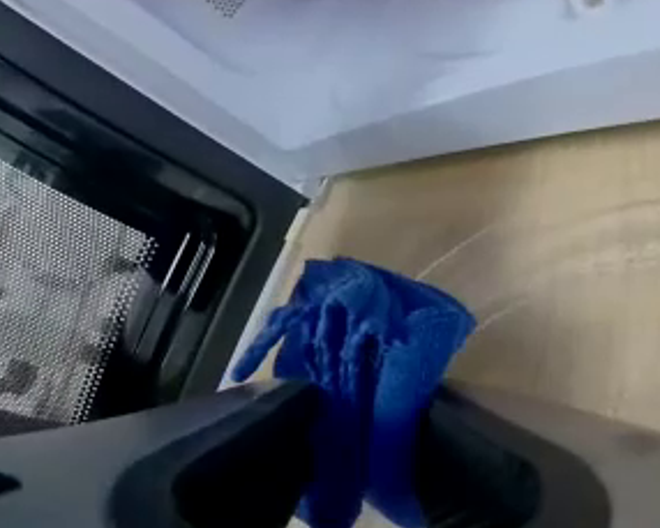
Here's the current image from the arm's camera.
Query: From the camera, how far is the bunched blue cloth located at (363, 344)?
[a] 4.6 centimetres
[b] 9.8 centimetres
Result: b
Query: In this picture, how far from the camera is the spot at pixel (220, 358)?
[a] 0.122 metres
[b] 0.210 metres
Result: b
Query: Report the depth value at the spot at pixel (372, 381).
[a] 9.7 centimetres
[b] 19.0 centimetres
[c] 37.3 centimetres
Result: a
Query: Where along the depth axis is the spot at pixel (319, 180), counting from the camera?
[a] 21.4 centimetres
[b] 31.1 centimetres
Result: a
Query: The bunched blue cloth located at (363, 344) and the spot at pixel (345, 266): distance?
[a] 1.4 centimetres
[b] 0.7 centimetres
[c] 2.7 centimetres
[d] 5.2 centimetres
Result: c
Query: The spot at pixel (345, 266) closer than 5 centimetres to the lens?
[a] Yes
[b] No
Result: b
